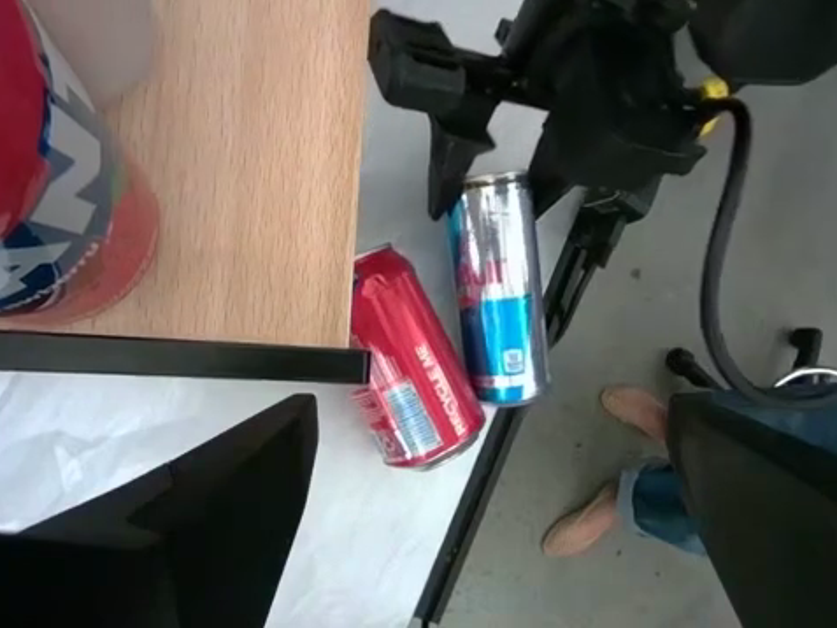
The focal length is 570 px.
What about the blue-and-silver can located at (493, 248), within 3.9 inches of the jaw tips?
no
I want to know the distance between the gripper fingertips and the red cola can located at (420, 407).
8.0 inches
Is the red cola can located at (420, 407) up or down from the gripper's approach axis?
down
